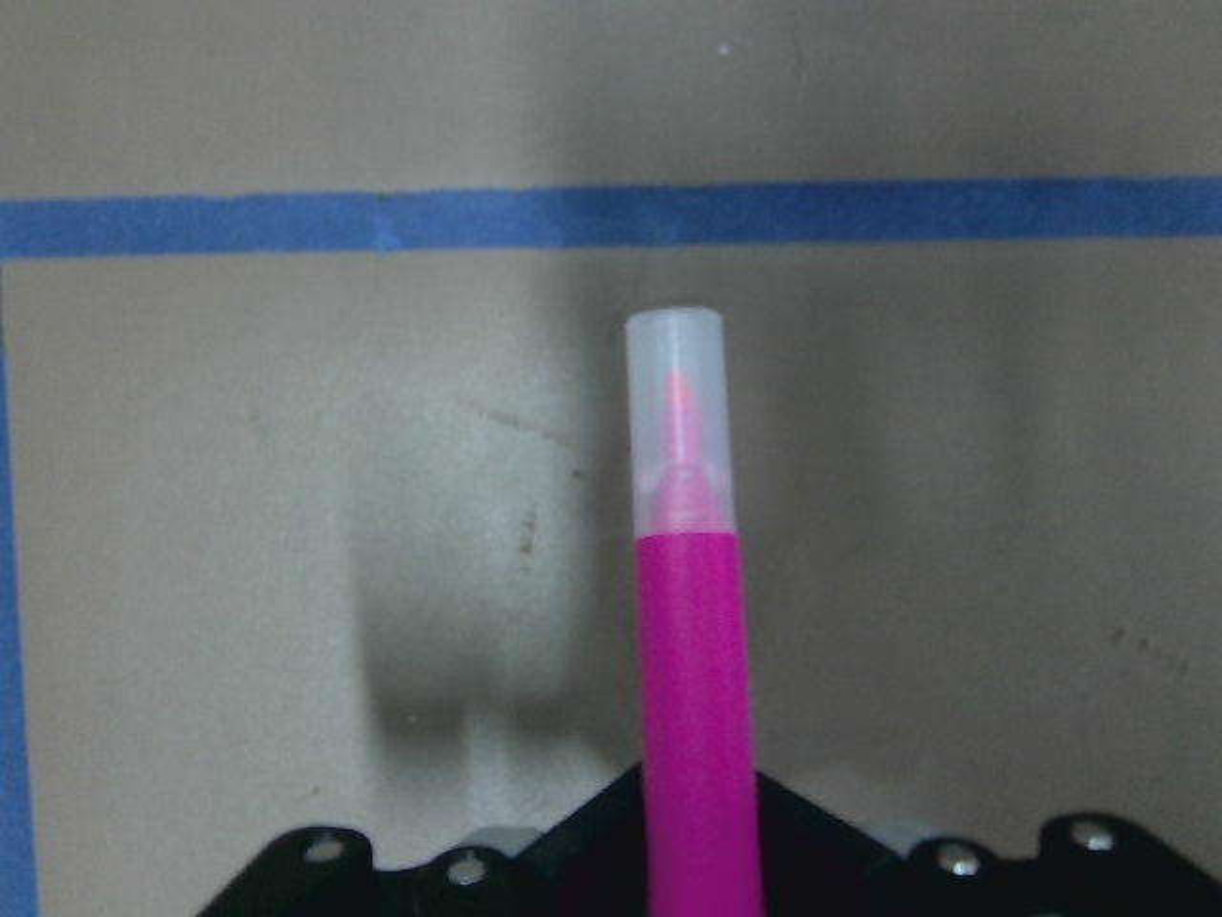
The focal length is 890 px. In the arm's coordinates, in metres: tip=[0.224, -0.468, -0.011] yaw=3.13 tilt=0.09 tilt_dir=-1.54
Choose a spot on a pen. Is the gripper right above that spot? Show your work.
Pen: at (701, 822)
Spot straight below the gripper: (684, 779)
Gap right in the image ≈ -0.001 m
Gap up in the image ≈ 0.012 m, ignoring height (the point only appears below the landing spot because of the viewpoint)
Image right, in the arm's axes = (cos(yaw), sin(yaw)) = (cos(3.13), sin(3.13)) = (-1.000, 0.012)
Image up, in the arm's axes = (-sin(yaw), cos(yaw)) = (-0.012, -1.000)
Move = gap right × image right + gap up × image up = -0.001 × (-1.000, 0.012) + 0.012 × (-0.012, -1.000) = (0.001, -0.012) m
New position = tip + move = (0.224, -0.468) + (0.001, -0.012) = (0.225, -0.480) m
Distance to move = √(0.001² + (-0.012)²) = 0.012 m
Lined up (within 0.02 m)? 0.012 < 0.02, so yes
